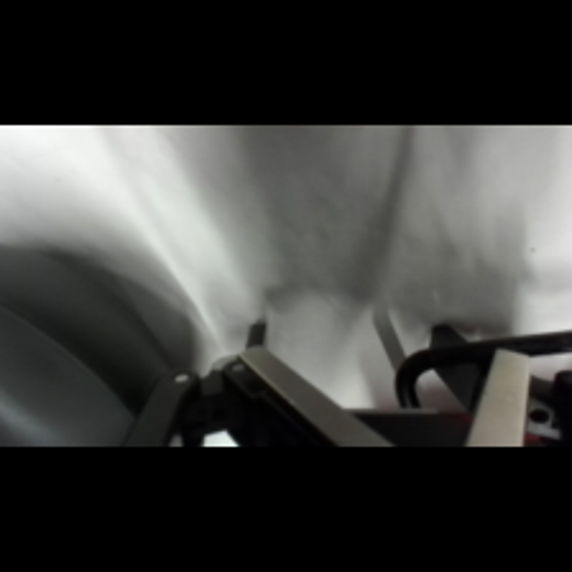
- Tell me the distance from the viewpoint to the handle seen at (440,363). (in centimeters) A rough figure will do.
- About 12 cm from the camera.
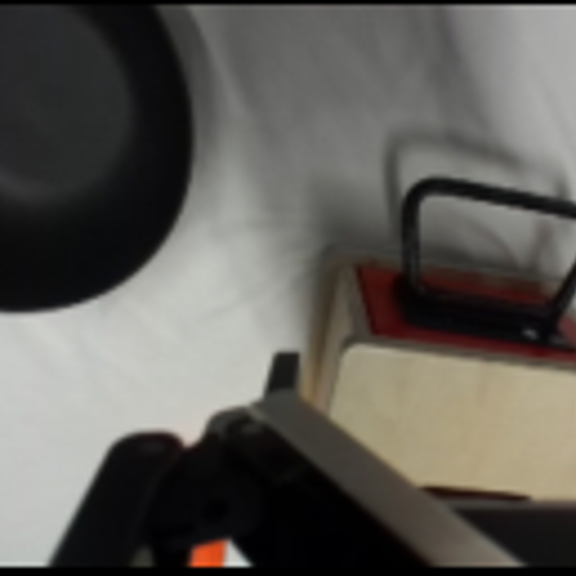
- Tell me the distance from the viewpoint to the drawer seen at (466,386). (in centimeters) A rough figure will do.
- About 22 cm from the camera.
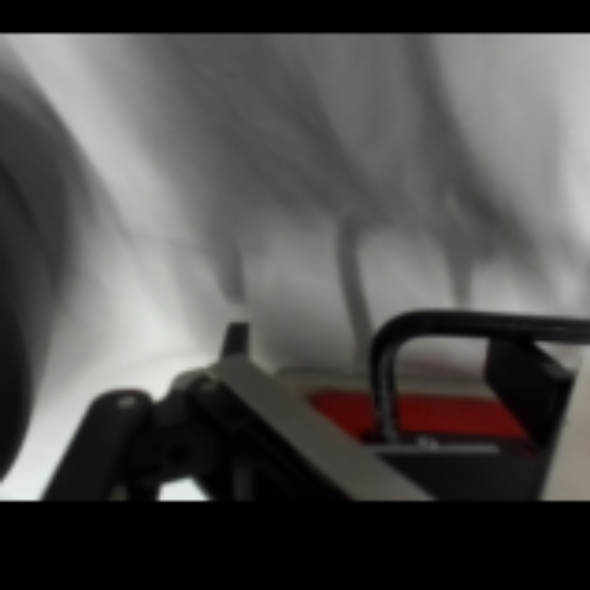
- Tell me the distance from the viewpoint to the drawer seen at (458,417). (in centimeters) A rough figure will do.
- About 19 cm from the camera.
